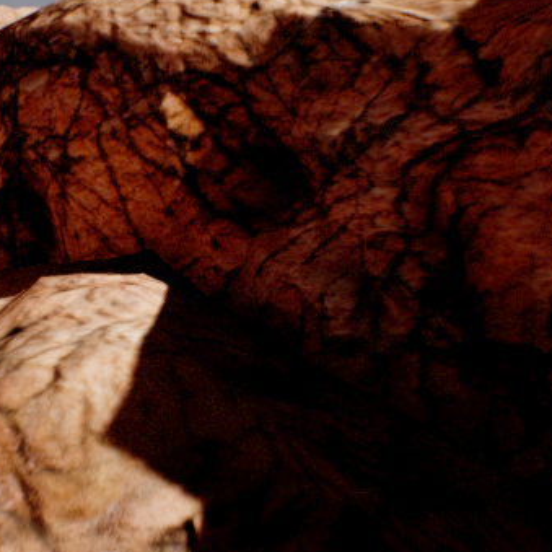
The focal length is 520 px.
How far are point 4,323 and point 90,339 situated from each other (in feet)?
6.38

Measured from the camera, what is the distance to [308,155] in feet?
30.8

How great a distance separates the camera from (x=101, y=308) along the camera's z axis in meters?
7.25

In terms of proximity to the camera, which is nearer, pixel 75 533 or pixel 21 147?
pixel 75 533

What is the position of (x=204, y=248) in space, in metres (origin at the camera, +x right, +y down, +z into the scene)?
(-1.39, -0.51, 9.65)

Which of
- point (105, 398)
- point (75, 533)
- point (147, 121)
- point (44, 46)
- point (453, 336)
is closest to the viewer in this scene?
point (75, 533)

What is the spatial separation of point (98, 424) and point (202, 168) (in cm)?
566

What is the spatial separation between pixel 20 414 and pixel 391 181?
6.29 metres

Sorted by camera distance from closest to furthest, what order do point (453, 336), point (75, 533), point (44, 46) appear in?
1. point (75, 533)
2. point (453, 336)
3. point (44, 46)

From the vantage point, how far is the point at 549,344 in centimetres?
724

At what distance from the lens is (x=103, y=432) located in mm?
5242

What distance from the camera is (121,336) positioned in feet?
21.6

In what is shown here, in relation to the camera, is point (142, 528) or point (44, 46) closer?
point (142, 528)

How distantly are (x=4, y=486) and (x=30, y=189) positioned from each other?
7656mm

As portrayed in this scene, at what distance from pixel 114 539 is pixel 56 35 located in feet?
32.7

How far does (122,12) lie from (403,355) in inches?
337

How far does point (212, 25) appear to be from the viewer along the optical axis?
9816mm

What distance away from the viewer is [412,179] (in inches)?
329

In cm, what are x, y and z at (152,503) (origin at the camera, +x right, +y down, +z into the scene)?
(-116, 210, 464)

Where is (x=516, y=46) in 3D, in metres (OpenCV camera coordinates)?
(3.42, -3.32, 8.17)

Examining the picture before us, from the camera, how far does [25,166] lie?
421 inches

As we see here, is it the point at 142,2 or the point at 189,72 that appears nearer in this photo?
the point at 189,72

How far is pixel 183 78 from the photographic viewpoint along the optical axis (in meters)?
9.44
